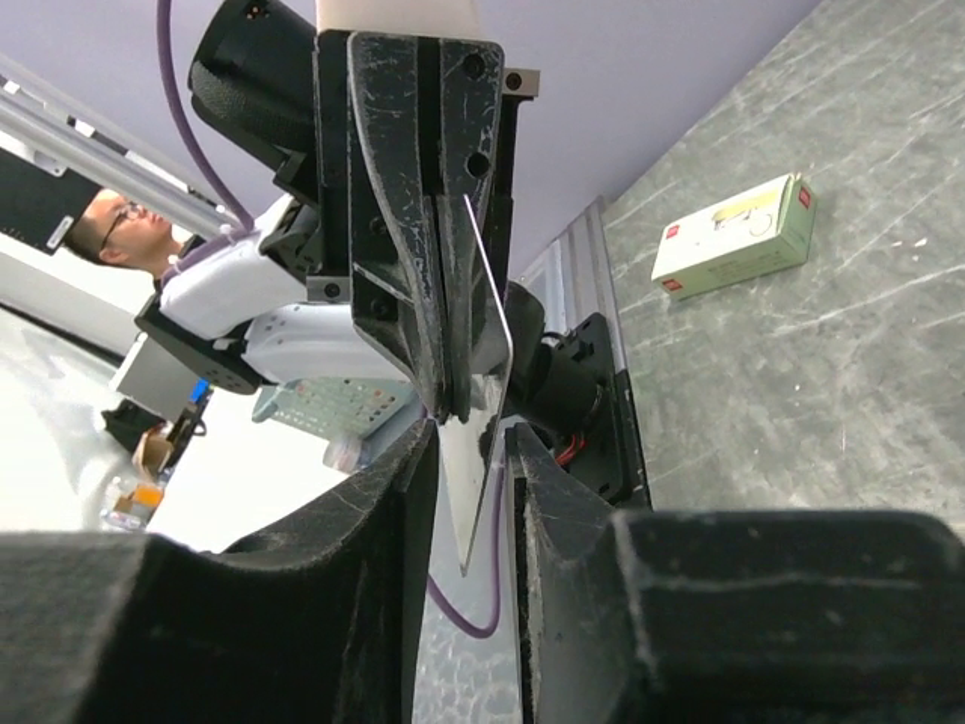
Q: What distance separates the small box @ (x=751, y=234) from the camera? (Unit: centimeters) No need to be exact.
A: 39 centimeters
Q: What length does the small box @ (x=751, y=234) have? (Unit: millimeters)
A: 114 millimeters
